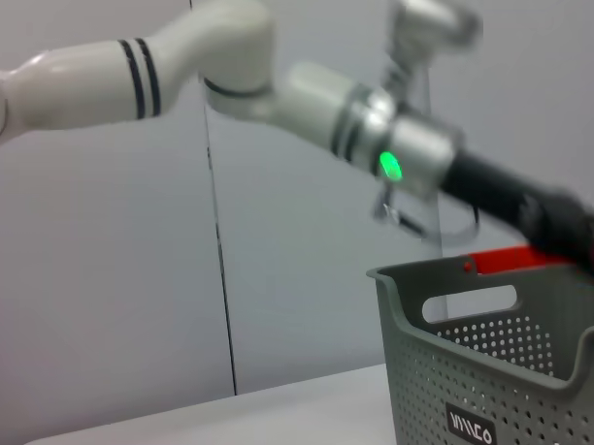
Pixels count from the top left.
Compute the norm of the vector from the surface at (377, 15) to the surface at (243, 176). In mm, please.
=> 322 mm
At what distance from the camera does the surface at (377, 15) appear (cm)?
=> 90 cm
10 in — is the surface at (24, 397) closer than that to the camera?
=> Nope
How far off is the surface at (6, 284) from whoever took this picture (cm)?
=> 80 cm
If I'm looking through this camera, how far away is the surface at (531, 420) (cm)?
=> 34 cm
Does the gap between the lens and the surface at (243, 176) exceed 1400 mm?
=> Nope
